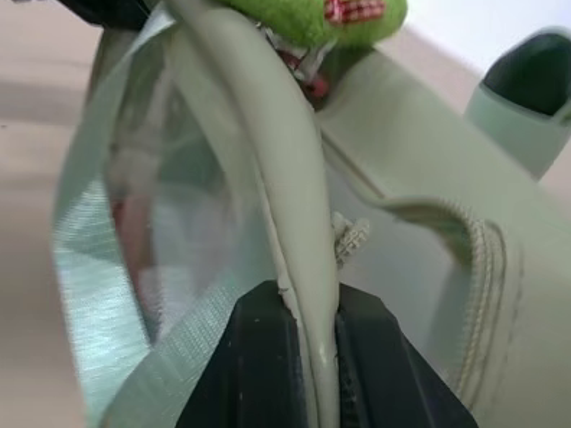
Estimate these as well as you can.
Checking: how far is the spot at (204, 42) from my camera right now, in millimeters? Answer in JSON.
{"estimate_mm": 146}

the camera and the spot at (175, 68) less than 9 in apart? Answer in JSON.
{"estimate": true}

